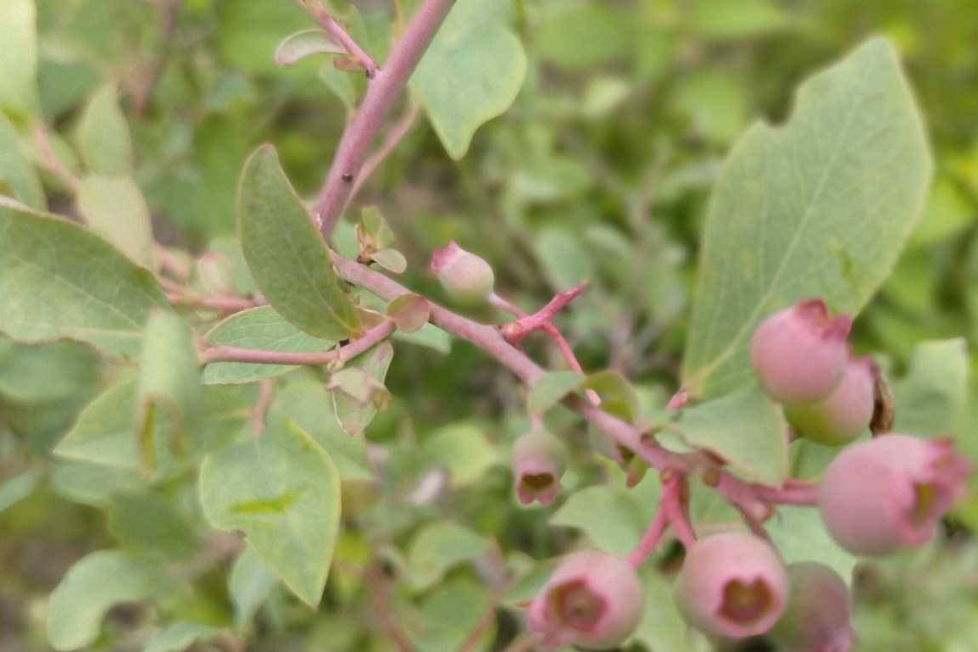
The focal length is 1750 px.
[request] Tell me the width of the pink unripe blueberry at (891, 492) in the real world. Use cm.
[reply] Around 0.8 cm
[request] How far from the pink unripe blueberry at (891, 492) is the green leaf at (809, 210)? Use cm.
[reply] Around 3.0 cm
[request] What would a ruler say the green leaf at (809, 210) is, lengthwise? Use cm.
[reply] Around 3.0 cm
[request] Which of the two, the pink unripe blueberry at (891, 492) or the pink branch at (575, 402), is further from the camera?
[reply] The pink branch
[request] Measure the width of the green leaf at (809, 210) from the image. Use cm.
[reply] Around 1.5 cm
